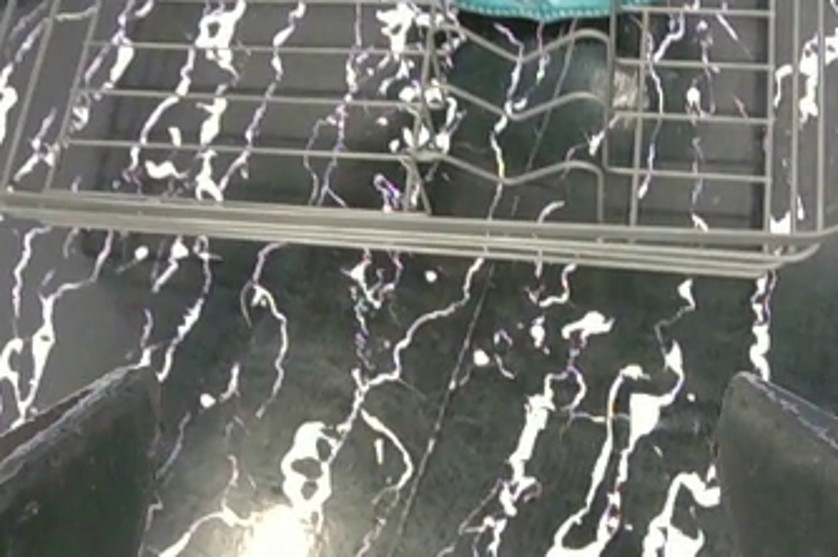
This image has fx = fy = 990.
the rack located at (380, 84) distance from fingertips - 40 cm.
